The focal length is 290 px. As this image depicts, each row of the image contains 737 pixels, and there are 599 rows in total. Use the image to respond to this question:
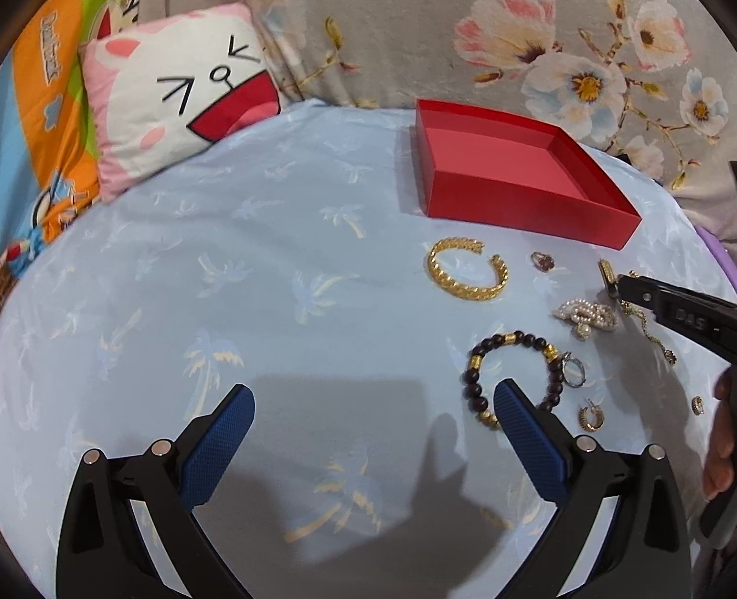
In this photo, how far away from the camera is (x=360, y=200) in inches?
10.30

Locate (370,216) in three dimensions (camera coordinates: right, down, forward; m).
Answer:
(0.002, -0.070, 0.243)

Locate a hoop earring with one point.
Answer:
(589, 418)

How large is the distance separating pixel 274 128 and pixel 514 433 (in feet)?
1.57

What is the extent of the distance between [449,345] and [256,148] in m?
0.37

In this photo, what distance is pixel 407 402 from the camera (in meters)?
0.14

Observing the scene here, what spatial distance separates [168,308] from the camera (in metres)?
0.17

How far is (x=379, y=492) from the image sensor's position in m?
0.11

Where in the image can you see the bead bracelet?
[510, 370]

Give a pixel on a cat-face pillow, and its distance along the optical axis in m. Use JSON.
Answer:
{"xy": [180, 92], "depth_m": 0.285}

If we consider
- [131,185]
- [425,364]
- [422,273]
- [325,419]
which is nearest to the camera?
[325,419]

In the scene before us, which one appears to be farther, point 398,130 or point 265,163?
point 398,130

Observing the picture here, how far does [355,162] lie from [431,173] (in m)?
0.12

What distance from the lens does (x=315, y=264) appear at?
20.2 centimetres

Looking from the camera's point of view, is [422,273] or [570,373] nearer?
[570,373]

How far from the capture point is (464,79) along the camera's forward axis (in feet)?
1.33

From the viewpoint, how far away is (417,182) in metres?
0.29

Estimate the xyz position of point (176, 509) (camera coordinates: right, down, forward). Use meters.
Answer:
(-0.042, 0.046, 0.041)

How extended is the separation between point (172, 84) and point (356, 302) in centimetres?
43.3

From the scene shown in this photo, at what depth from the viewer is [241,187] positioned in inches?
11.08
